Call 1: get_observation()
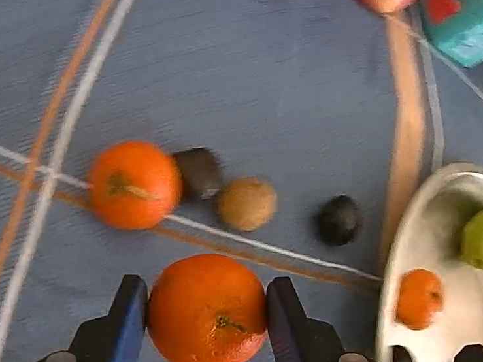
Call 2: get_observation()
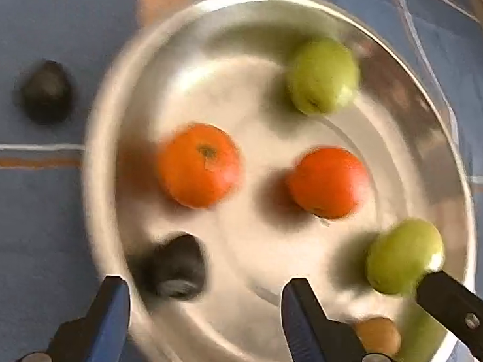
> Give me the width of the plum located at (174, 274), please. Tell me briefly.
About 2.3 centimeters across.
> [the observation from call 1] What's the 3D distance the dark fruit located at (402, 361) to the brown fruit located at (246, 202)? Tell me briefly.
Close to 13.1 centimeters.
